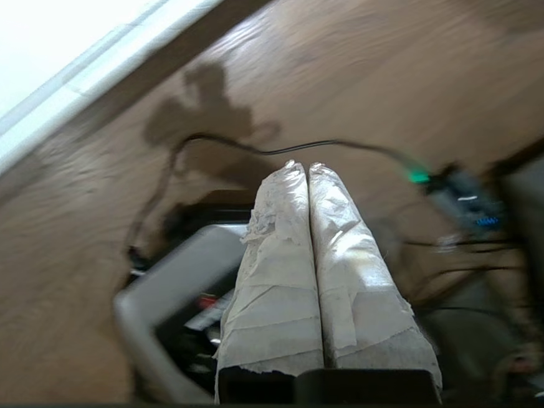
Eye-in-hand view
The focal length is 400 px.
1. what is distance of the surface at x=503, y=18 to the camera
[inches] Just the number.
34.1
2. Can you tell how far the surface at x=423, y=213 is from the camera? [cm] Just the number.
99.9
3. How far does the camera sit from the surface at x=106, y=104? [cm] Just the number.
82.3
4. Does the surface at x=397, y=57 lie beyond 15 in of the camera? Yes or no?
yes
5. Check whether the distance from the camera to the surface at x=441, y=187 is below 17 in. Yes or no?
no
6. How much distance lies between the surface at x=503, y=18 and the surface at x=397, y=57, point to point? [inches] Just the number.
9.8
